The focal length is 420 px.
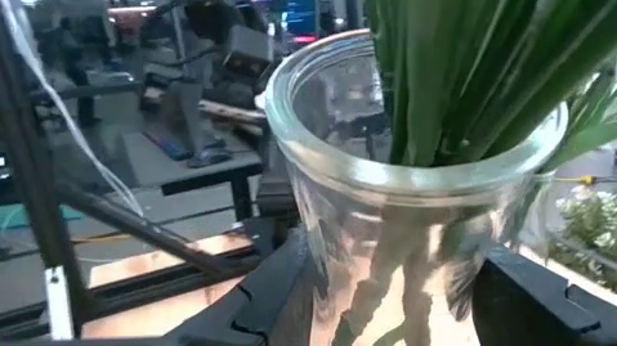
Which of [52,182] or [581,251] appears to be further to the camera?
[52,182]

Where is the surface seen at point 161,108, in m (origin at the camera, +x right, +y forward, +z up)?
(-0.146, 0.439, 0.065)

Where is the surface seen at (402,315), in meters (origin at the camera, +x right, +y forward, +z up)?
(0.020, 0.085, -0.030)

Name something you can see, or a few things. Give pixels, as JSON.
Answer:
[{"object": "round clear glass vase", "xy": [414, 216]}]

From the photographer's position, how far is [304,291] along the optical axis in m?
0.084

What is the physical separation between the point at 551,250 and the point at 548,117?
499mm

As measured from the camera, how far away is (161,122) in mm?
446

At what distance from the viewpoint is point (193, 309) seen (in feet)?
2.352

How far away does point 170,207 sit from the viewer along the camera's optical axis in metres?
3.123

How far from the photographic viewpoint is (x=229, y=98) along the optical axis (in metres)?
0.470

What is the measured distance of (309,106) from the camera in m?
0.096

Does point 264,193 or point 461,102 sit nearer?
point 461,102

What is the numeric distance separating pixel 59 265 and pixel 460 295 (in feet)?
2.357

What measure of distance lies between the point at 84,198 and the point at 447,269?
2.249ft

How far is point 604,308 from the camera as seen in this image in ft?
0.198

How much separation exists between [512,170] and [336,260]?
37mm

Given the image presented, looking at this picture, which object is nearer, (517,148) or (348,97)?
(517,148)

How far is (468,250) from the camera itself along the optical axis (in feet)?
0.243
